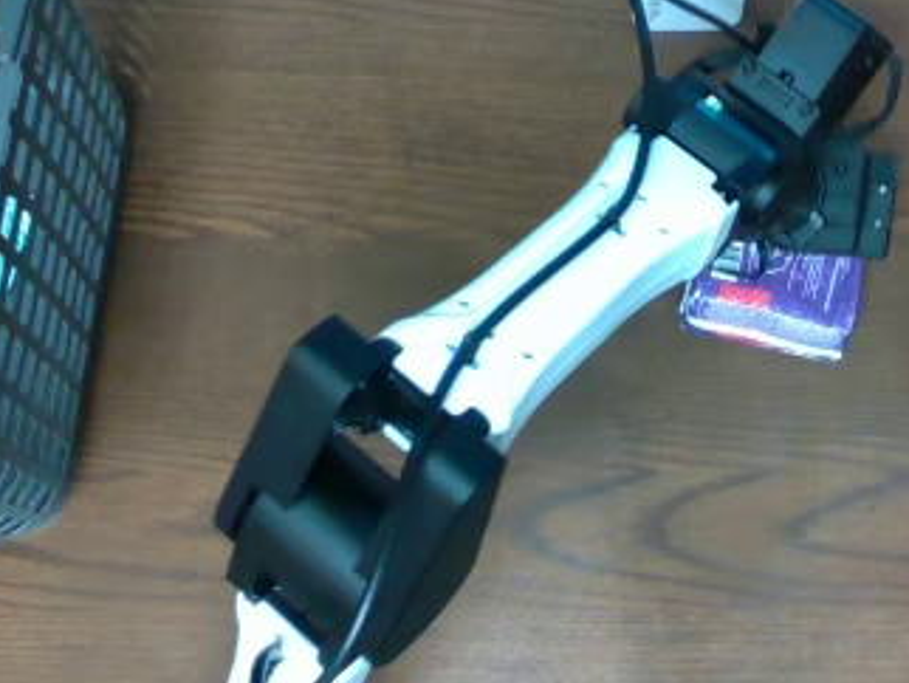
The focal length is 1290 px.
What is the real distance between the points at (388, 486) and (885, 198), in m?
0.37
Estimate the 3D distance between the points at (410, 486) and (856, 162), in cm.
38.7
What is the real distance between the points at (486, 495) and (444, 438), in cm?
2.8
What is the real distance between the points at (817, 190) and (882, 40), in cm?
10.7
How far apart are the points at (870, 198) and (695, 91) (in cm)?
20.4
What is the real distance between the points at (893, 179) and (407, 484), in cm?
41.2
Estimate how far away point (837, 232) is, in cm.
75.4
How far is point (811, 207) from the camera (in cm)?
73.8
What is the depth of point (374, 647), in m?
0.50
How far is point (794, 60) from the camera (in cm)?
64.2
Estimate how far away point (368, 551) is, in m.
0.49
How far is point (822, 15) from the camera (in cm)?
63.7
